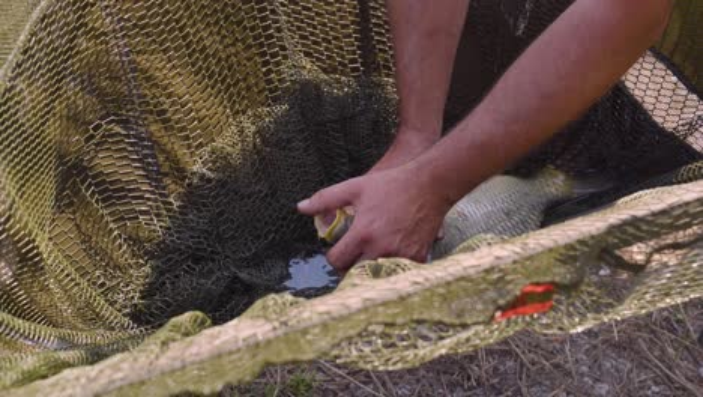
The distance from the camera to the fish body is 1.65 m.
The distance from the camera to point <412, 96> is 1.68 m.
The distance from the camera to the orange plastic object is 1.16 m.
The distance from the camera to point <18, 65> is 1.50 m.
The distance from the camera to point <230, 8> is 1.77 m.
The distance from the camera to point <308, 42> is 1.84 m.
